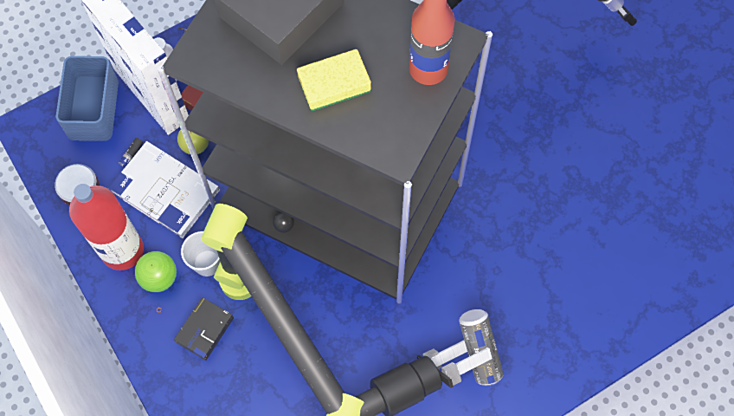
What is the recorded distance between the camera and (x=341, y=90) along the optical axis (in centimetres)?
155.3

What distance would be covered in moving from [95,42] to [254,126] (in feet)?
4.787

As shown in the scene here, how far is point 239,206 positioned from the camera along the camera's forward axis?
2.151 m

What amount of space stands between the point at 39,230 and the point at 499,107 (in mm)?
1257

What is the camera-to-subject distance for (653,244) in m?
2.128

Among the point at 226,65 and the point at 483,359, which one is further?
the point at 483,359

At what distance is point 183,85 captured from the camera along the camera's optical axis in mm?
2269

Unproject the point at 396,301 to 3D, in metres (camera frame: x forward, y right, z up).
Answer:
(2.081, 0.059, -0.185)

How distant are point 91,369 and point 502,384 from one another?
0.843 metres

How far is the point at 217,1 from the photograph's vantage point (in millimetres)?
1585

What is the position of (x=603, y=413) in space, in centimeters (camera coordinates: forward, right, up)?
(266.1, 60.1, -52.1)

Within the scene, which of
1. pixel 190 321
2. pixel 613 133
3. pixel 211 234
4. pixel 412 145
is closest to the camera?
pixel 412 145

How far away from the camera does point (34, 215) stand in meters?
2.869

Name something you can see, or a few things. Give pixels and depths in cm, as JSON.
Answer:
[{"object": "sponge", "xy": [334, 80], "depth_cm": 155.9}, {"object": "can", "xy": [74, 178], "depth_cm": 215.2}]

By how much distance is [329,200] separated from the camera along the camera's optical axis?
1943mm

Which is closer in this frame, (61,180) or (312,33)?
(312,33)

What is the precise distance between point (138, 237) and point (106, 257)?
3.00 inches

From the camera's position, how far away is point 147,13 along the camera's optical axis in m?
3.100
